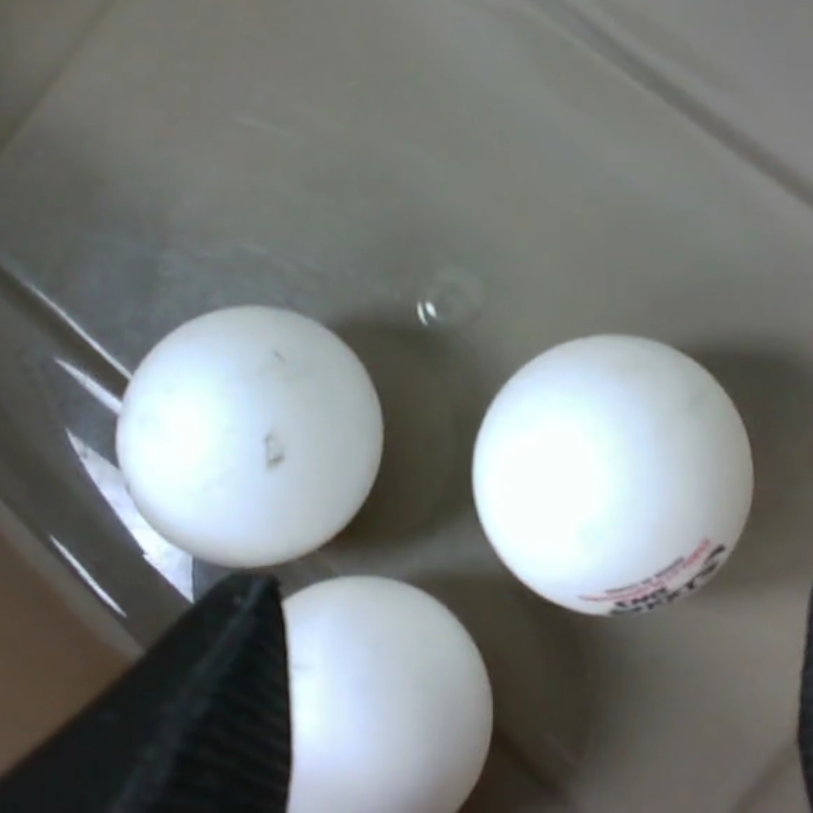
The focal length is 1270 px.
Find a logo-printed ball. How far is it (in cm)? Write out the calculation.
Pixel: (610, 473)
Edges: (593, 335), (632, 612)
Span in pixels = √((632 − 593)² + (612 − 335)²) = 280 px
Real span ≈ 3.8 cm
Depth = focal length × real span ÷ span in pixels = 1270 × 3.8 ÷ 280 = 17.2 cm
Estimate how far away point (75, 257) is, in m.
0.233
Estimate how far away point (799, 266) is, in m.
0.202
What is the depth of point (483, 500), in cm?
17.5
